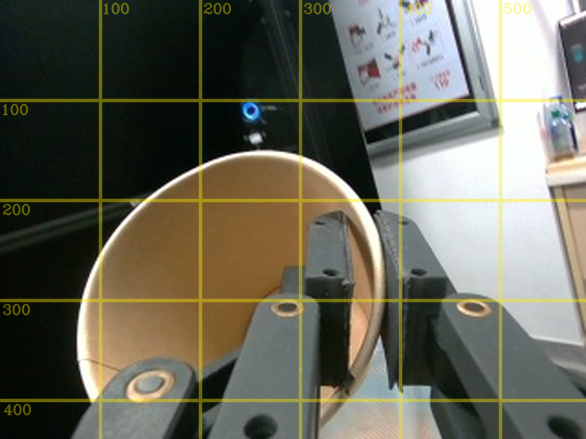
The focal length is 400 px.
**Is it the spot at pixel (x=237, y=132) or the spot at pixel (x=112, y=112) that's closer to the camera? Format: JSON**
{"estimate": "spot at pixel (x=112, y=112)"}

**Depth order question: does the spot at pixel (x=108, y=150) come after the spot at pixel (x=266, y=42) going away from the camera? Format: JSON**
{"estimate": false}

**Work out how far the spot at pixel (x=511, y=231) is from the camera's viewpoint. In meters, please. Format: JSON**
{"estimate_m": 1.4}

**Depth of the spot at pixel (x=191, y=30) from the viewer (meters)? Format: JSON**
{"estimate_m": 1.4}

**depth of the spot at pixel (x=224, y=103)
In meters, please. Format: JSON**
{"estimate_m": 1.5}

